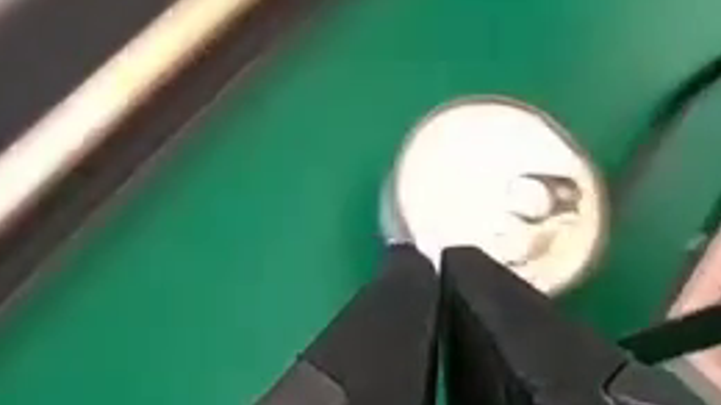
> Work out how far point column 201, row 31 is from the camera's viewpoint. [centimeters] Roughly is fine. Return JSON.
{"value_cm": 38}
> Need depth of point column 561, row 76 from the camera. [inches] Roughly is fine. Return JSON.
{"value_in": 17}
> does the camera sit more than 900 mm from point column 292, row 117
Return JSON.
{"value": false}
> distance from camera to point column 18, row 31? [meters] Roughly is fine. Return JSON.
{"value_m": 0.70}
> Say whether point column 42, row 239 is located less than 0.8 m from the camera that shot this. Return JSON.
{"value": true}
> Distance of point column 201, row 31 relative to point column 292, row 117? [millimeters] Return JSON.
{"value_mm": 55}
